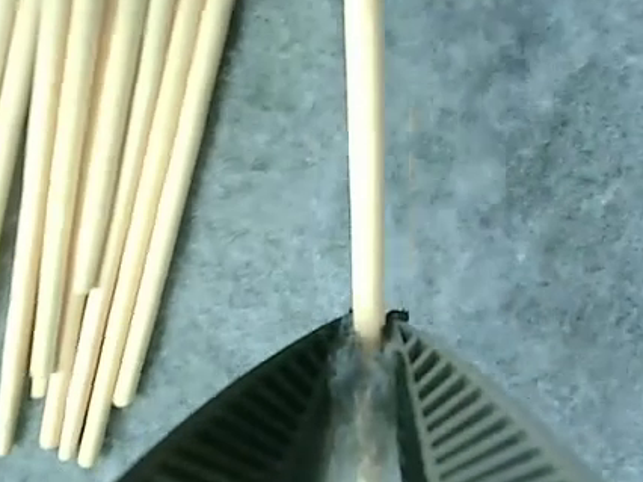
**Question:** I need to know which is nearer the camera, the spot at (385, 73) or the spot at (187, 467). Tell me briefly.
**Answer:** Going with the spot at (187, 467).

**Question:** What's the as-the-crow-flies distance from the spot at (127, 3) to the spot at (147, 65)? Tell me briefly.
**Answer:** Around 13 millimetres, point to point.

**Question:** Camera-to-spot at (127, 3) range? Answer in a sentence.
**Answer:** It's about 145 millimetres away.

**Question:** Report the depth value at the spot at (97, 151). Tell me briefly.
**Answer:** About 162 millimetres.

